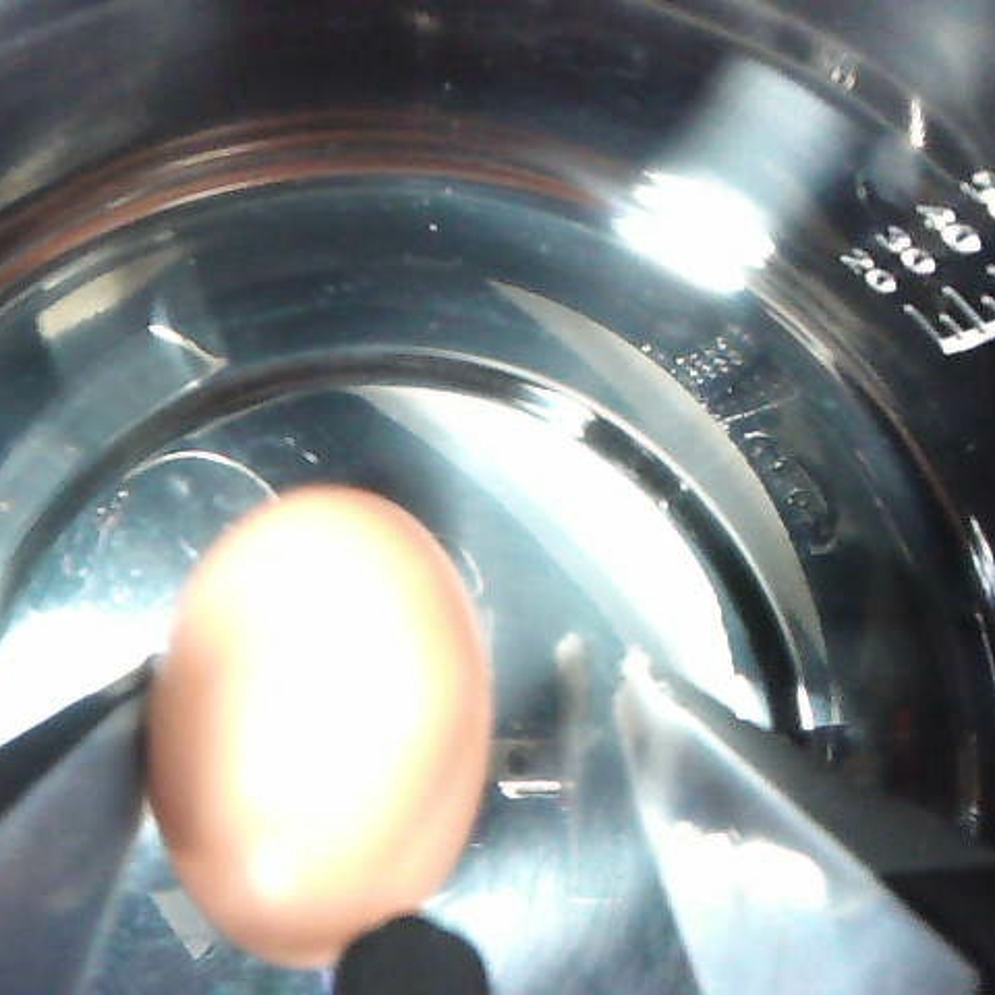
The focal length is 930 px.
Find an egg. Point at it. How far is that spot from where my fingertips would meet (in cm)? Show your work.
Where the fingertips would meet: at (394, 674), depth ≈ 13.4 cm
Egg: at (322, 693), depth ≈ 10.3 cm
Forward = object depth - fingertip depth = 10.3 - 13.4 = -3.1 cm
Right of the fingertips ≈ -0.8 cm
Down from the fingertips ≈ -0.4 cm
Total distance = sqrt(forward^2 + right^2 + down^2) = sqrt((-3.1)^2 + (-0.8)^2 + (-0.4)^2) = 3.2 cm
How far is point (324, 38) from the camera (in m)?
0.11
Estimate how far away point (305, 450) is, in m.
0.17
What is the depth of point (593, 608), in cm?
16.5
